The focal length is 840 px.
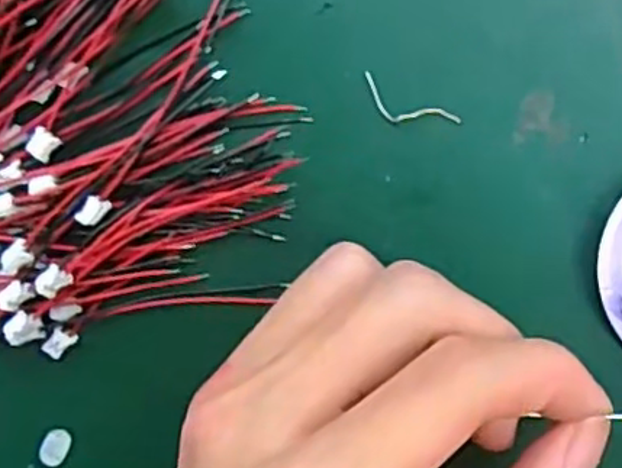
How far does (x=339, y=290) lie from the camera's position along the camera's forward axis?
0.187 m

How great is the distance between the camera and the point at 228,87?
215mm

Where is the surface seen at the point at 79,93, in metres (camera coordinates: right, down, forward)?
(-0.057, -0.036, 0.220)

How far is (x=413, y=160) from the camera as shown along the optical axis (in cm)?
21.0

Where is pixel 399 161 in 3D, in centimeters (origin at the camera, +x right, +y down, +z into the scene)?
(2.3, -1.8, 21.1)

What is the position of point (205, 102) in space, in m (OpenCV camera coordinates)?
(-0.026, -0.033, 0.215)

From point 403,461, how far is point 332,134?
88mm

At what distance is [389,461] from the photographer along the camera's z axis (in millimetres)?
156

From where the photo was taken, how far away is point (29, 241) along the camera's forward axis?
0.220m

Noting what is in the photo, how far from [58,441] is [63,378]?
17 millimetres

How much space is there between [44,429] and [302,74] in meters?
0.117

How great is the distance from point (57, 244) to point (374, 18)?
0.315 ft

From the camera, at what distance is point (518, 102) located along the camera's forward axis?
20.5cm

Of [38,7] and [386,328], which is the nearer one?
[386,328]

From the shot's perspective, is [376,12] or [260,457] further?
[376,12]

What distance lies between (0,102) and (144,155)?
0.121ft

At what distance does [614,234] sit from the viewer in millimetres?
198

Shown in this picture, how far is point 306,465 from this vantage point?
15.6 cm

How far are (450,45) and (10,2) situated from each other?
10.6cm

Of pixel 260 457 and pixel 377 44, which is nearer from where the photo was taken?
pixel 260 457

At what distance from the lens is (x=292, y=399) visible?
17.2 cm
